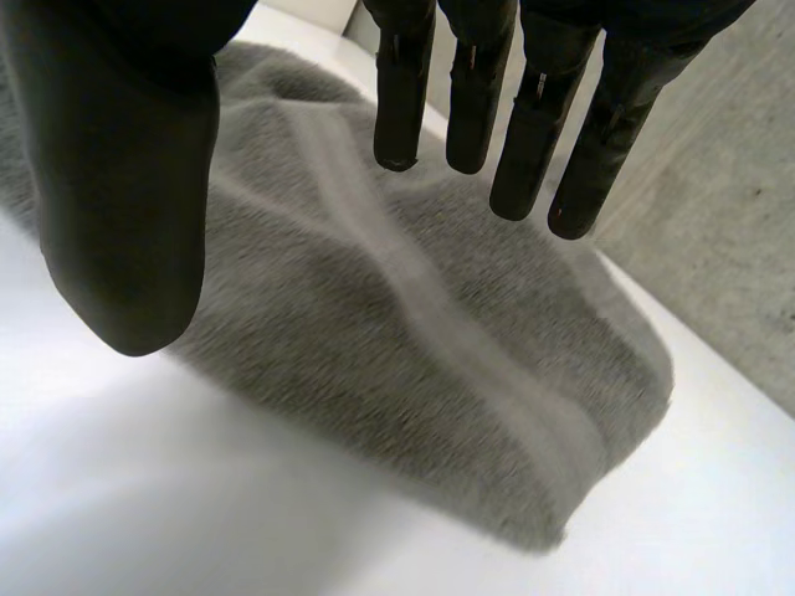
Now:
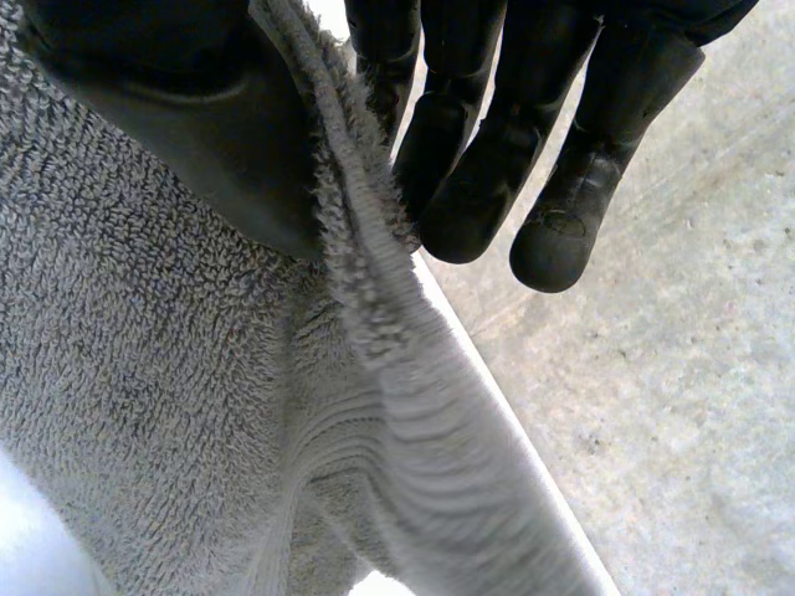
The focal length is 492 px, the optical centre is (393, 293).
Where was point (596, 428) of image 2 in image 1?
[788, 300]
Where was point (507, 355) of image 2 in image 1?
[645, 250]
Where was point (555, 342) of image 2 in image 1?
[705, 215]
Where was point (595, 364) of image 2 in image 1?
[767, 225]
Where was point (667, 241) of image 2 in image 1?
out of view
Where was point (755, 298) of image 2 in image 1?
out of view
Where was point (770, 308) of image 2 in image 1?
out of view
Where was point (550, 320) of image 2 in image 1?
[692, 193]
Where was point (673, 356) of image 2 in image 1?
out of view
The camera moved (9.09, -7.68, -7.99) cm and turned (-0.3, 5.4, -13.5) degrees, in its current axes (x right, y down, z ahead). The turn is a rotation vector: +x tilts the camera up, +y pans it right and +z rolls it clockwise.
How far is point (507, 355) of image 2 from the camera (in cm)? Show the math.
Match in image 1: (645, 250)
Lens distortion: small
With the camera's turn undone = (645, 250) rotated by (0.3, -5.4, 13.5) degrees = (593, 302)
Shift in x = 593 − 507 = 86 px
Pixels from centre = 593 − 393 = 200 px
Depth = (focal length × move right − pixels from centre × move ahead) / shift = (492 × 9.09 − 200 × (-7.99)) / 86 = (4472.28 − (-1598)) / 86 = 6070.28 / 86 = 70.6 cm
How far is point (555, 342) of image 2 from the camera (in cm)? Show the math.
Match in image 1: (705, 215)
Lens distortion: small
With the camera's turn undone = (705, 215) rotated by (0.3, -5.4, 13.5) degrees = (653, 282)
Shift in x = 653 − 555 = 98 px
Pixels from centre = 653 − 393 = 260 px
Depth = (focal length × move right − pixels from centre × move ahead) / shift = (492 × 9.09 − 260 × (-7.99)) / 98 = (4472.28 − (-2077.4)) / 98 = 6549.68 / 98 = 66.8 cm
